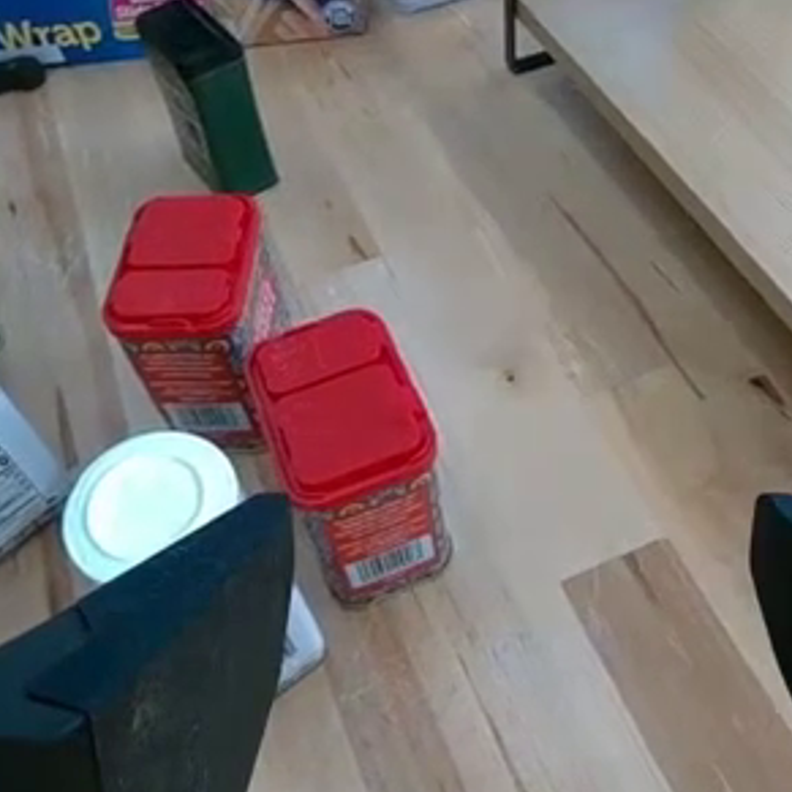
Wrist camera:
closest to cam between the red-lidded jar at pixel (347, 417) and the lid at pixel (159, 485)?
(A) the red-lidded jar
(B) the lid

B

Could you tell me whether the red-lidded jar at pixel (347, 417) would fit into a gap 0.03 m wide?
(A) Yes
(B) No

B

Estimate, in the real 3D scene, the distance from the red-lidded jar at pixel (347, 417) to the lid at pixel (159, 485).
(A) 0.318 m
(B) 0.106 m
(C) 0.061 m
(D) 0.183 m

C

How long is the red-lidded jar at pixel (347, 417) in actual size?
(A) 0.097 m
(B) 0.068 m

A

